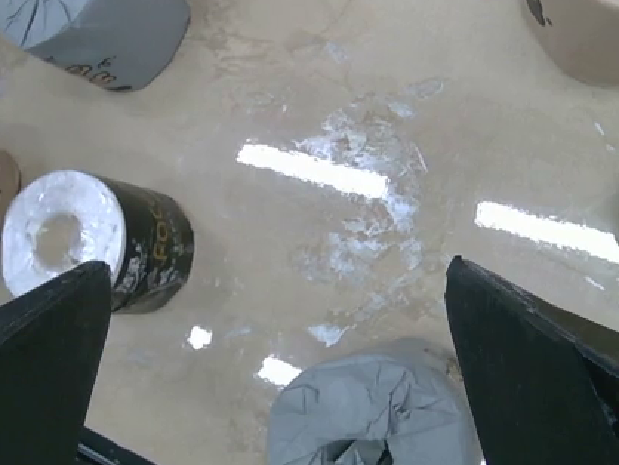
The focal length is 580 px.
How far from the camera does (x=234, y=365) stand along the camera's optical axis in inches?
17.33

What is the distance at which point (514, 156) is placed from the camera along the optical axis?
1.290 feet

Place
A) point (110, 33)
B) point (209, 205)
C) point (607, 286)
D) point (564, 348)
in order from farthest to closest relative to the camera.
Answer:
point (209, 205)
point (110, 33)
point (607, 286)
point (564, 348)

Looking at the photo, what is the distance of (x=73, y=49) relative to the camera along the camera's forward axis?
0.413 metres

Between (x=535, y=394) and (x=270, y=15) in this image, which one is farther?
(x=270, y=15)

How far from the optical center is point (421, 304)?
0.402m

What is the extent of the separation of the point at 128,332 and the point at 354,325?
190 millimetres

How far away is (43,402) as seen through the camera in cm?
10.8

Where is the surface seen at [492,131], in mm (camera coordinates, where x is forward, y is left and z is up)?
(400, -124, 69)

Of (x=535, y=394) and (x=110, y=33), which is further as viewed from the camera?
(x=110, y=33)

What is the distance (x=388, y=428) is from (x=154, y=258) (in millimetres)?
204

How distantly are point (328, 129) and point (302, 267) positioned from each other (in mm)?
105

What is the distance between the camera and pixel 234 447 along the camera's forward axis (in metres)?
0.433

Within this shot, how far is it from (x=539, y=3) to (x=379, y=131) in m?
0.133

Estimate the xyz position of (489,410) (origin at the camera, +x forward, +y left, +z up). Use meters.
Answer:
(0.121, -0.036, -0.036)

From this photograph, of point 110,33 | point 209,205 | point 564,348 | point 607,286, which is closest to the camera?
point 564,348

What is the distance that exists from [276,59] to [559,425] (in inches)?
16.07

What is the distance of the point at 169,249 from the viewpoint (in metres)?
0.422

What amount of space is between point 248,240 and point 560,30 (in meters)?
0.255

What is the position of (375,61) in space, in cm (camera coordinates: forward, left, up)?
(43.1, -4.9, 12.8)

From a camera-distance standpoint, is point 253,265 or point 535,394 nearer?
point 535,394

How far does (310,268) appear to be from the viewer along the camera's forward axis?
43.0 centimetres

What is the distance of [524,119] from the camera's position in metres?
0.393
